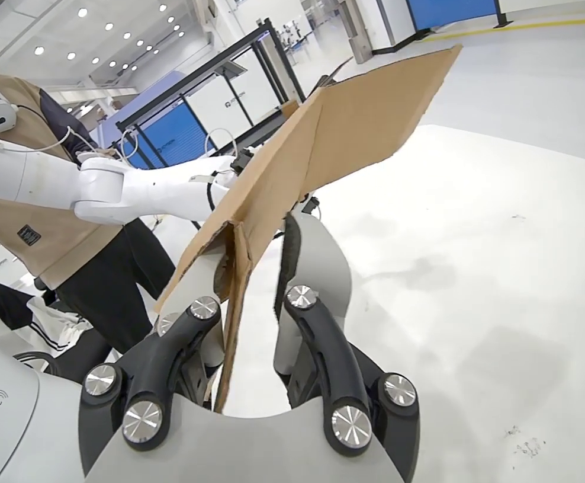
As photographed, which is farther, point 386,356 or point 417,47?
point 417,47

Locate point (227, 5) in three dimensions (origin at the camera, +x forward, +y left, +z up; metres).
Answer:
(4.868, 1.193, 4.284)

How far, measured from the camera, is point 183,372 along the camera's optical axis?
74 mm

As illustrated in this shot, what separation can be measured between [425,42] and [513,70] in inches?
77.36

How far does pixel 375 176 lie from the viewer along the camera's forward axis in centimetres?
62.5

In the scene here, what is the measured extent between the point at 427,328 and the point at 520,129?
5.938ft

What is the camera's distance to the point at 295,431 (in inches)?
2.51

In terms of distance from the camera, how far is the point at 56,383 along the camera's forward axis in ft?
1.04

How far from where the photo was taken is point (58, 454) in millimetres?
260

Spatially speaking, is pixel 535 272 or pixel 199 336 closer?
pixel 199 336

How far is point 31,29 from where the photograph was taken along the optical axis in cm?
365.3

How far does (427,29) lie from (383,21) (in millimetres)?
644

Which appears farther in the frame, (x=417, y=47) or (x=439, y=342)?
(x=417, y=47)

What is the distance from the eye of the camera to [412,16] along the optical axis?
363.9cm

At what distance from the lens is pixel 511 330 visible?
0.29 metres

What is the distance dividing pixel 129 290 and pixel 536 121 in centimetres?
212.0

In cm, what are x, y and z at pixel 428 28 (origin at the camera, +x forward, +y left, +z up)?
(359.0, -170.0, 266.3)
